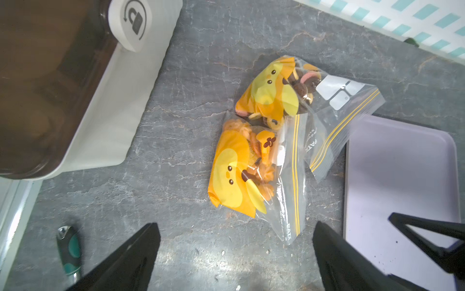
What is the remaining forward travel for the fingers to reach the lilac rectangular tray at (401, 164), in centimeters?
22.6 cm or so.
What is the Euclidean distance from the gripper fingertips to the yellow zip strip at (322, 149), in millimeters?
I estimate 203 mm.
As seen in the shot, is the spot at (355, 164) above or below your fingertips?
The spot at (355, 164) appears above the fingertips in the shot.
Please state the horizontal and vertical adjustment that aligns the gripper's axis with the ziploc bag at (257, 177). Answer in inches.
Move 1.4 in right and 2.7 in down.
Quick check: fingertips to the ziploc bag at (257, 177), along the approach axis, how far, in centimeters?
Approximately 13.4 cm.
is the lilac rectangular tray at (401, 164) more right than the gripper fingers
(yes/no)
yes
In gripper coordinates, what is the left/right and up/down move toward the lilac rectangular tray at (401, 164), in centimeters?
It's 35.6 cm right and 11.1 cm down.
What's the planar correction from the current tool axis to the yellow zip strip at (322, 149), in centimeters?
It's 13.2 cm right and 3.4 cm down.
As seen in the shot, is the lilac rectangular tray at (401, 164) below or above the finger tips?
The lilac rectangular tray at (401, 164) appears above the finger tips in the shot.
